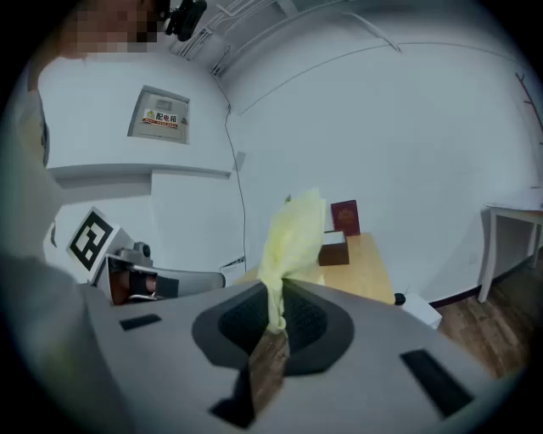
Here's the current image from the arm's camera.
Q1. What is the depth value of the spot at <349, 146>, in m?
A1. 0.703

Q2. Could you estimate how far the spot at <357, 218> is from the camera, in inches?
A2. 28.0

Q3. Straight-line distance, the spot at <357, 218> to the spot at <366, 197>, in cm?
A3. 14.2

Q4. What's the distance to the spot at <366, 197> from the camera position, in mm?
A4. 692

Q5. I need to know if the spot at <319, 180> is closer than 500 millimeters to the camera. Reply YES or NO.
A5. NO.

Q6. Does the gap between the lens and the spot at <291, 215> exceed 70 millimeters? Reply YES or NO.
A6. YES.

